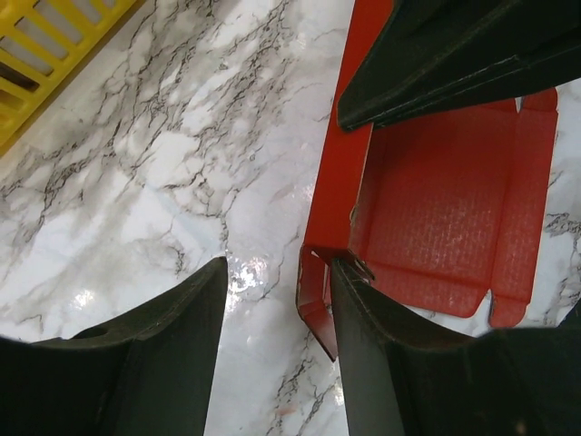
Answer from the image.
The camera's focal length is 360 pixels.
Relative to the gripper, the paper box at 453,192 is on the right.
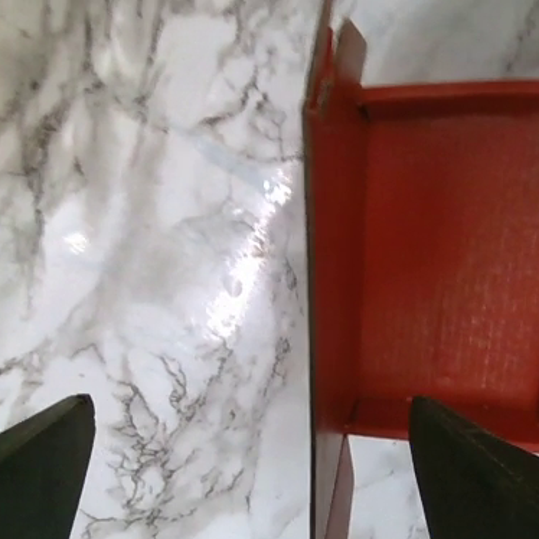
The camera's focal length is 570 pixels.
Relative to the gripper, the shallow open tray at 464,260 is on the right.
